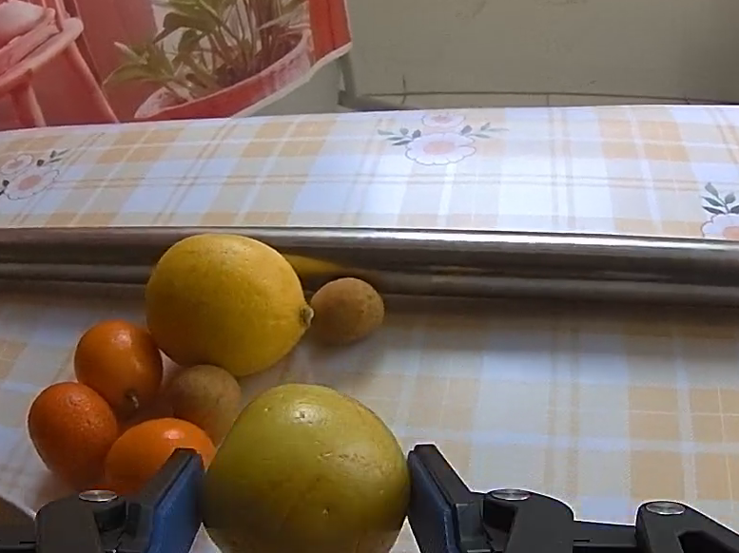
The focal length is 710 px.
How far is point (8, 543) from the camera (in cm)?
8.4
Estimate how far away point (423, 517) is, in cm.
11.4
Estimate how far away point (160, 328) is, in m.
0.269
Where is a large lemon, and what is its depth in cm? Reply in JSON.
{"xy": [302, 493], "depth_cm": 11.7}
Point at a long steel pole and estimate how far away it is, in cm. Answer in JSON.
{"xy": [398, 261], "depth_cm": 28.6}
